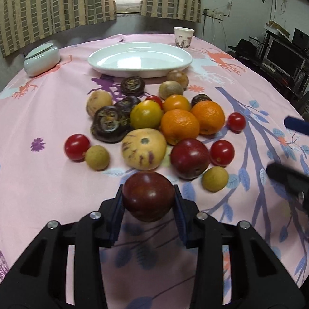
[request] Set the gripper width for the dark red plum at [148, 196]: how wide is it? Tell me briefly.
[reply] Close to 0.035 m.
[request] For this image, determine the depth of the dark red plum at [148, 196]. Tell me briefly.
[reply] Looks like 0.090 m.
